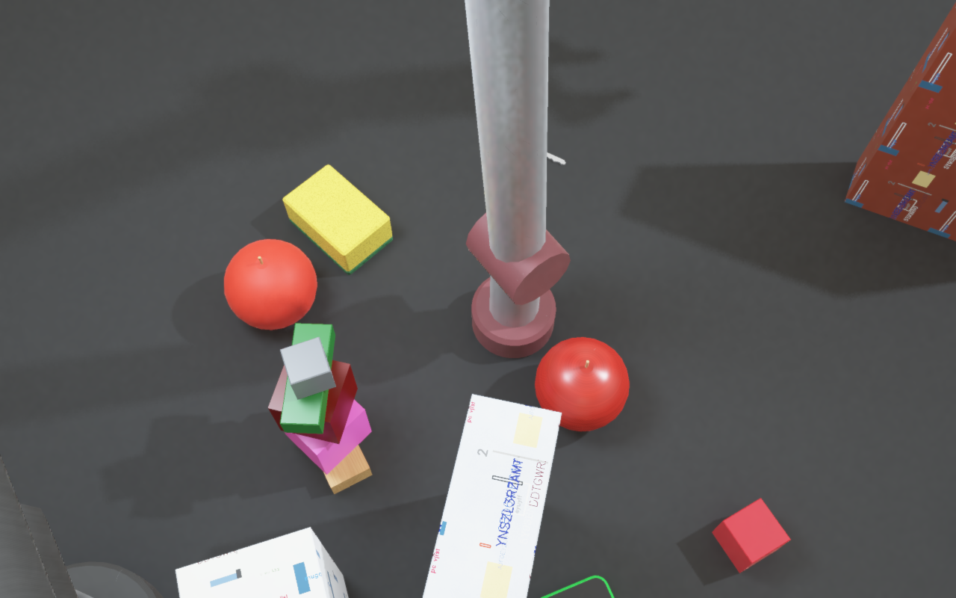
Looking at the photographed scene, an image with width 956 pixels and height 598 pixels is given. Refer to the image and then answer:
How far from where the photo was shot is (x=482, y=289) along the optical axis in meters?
0.823

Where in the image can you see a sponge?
[338,219]

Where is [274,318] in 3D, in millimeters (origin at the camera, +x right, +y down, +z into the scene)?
(-182, 17, 795)

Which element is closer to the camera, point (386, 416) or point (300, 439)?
point (300, 439)

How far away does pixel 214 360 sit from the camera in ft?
2.716

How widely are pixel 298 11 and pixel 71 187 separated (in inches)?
12.83

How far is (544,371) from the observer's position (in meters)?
0.757

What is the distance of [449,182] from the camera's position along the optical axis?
0.922 meters

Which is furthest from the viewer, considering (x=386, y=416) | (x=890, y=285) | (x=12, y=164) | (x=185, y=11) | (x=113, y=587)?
(x=185, y=11)

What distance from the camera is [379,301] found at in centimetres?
85.7

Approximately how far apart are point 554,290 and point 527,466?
32.7cm

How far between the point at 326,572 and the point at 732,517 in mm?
327

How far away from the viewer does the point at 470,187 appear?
0.919m

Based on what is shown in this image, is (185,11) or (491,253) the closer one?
(491,253)

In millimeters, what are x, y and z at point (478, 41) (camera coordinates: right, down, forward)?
(0, -140, 484)

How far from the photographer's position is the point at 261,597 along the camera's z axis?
57.1 cm

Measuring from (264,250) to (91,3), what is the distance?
1.542ft

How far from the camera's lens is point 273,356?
830 mm
